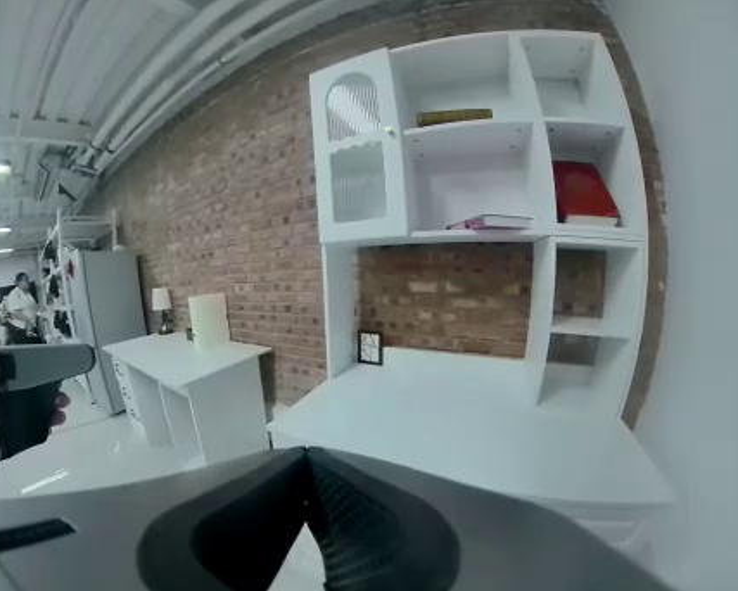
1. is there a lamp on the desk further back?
Yes, a small lamp with a white shade is standing on it.
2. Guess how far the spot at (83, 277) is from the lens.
Roughly 4.4 feet from the viewpoint.
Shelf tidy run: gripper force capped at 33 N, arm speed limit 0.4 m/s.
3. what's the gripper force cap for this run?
33 N
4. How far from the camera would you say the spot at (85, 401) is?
Depth: 5.3 feet.
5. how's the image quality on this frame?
It's a bit soft and low-res, with strong wide-angle distortion, but bright enough to make things out.
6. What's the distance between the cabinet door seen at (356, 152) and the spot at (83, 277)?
It comes to 7.5 feet.
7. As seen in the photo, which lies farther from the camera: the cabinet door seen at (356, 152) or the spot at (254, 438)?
The spot at (254, 438), by depth.
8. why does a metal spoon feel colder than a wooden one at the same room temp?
Metal conducts heat away from your hand faster than wood does.
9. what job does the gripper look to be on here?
Possibly tidying or arranging the shelves and desk
